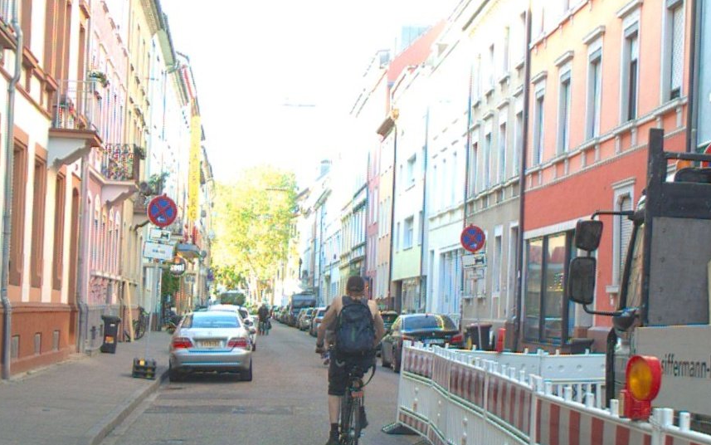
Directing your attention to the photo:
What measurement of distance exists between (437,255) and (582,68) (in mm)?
22849

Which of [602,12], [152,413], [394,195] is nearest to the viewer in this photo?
[152,413]

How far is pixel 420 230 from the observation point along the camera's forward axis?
60251mm

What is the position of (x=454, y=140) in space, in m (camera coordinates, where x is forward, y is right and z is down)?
(51.66, 3.75, -2.97)

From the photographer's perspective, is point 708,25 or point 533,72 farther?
point 533,72

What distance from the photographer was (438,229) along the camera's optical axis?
55.5 meters

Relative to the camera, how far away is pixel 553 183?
1397 inches

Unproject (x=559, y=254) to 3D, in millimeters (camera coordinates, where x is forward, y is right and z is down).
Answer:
(31106, 4667, 717)

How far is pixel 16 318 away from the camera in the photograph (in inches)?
874

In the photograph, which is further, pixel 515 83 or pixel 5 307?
pixel 515 83

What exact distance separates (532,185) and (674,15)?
38.0ft

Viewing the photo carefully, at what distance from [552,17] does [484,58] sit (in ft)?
34.7

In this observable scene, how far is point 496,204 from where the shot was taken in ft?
141

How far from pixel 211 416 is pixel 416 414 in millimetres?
3584

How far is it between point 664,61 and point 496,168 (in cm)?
1655

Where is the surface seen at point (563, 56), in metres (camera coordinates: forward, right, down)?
(34.61, 5.25, -3.98)

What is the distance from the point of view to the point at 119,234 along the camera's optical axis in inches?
1648

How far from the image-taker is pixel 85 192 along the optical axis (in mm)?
31621

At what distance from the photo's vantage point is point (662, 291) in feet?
31.5

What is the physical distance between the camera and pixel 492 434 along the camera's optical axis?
1021cm

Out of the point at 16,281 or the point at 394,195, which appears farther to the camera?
the point at 394,195

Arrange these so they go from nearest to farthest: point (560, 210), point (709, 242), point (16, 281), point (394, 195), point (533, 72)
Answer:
point (709, 242) → point (16, 281) → point (560, 210) → point (533, 72) → point (394, 195)

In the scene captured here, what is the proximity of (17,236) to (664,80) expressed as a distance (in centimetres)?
1274
